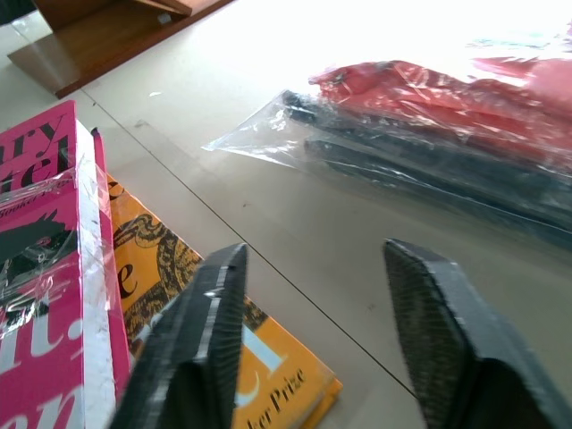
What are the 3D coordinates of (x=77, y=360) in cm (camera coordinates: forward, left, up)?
(12.7, 7.4, -5.3)

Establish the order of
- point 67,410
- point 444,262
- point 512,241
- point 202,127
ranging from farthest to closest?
point 202,127 → point 512,241 → point 67,410 → point 444,262

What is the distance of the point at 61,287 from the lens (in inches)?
5.96

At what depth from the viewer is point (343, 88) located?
20.8 cm

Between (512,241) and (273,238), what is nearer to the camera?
(512,241)

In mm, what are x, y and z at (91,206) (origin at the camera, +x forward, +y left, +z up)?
(198, 107, 6)

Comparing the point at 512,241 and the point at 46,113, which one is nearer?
the point at 512,241

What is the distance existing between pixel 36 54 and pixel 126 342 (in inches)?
19.22

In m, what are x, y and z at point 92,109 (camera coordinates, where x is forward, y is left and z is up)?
(0.354, 0.192, 0.108)

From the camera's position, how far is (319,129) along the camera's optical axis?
22.9 centimetres

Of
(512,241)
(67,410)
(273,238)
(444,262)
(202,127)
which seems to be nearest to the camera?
(444,262)

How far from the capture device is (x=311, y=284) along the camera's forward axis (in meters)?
0.177

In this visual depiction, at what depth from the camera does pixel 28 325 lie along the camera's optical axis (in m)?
0.142

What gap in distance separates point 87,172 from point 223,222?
0.090 m

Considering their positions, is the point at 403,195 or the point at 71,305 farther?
the point at 403,195

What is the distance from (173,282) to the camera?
0.184 meters

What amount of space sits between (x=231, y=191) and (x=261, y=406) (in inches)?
5.54

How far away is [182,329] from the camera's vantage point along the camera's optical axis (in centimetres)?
6.5

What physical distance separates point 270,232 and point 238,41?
0.923ft

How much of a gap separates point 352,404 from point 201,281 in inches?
3.63

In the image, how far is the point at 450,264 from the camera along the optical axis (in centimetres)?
7.6

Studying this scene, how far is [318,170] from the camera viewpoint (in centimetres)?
23.5
